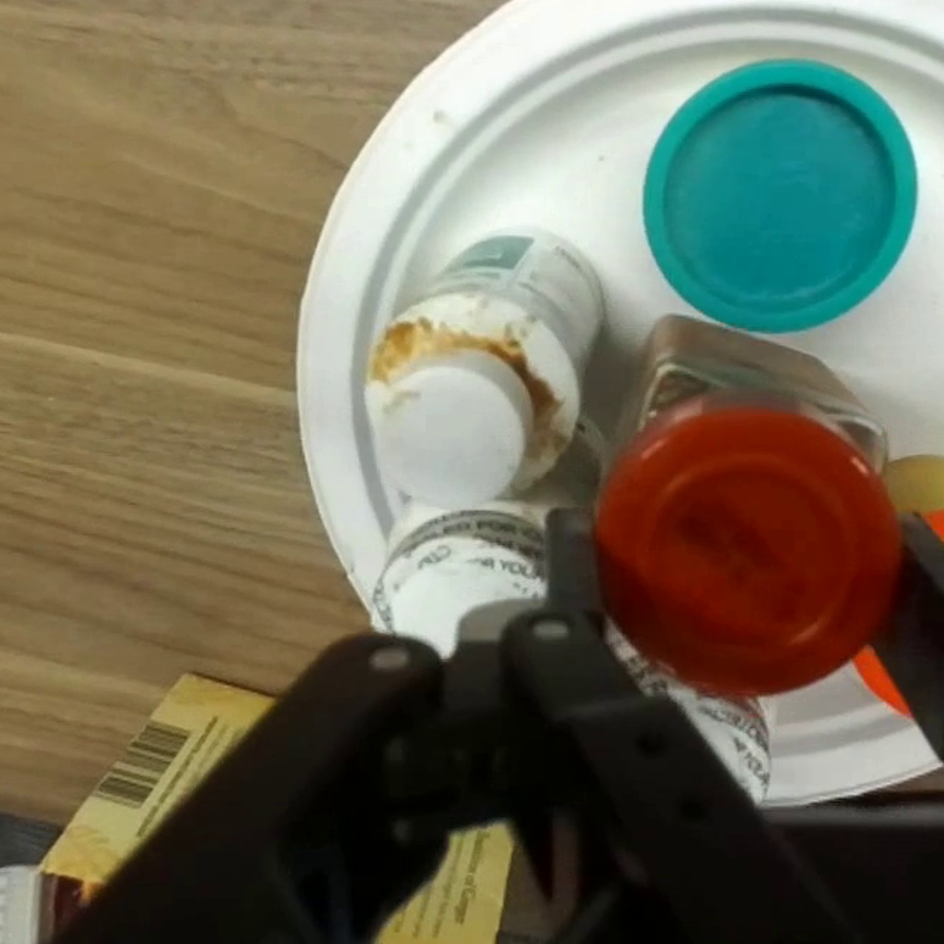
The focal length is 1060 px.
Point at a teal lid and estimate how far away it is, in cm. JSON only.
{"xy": [780, 183], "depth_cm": 19.9}
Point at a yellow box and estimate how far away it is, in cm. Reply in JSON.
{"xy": [205, 715], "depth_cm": 30.5}
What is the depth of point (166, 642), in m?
0.320
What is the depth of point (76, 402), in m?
0.295
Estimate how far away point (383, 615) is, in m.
0.207
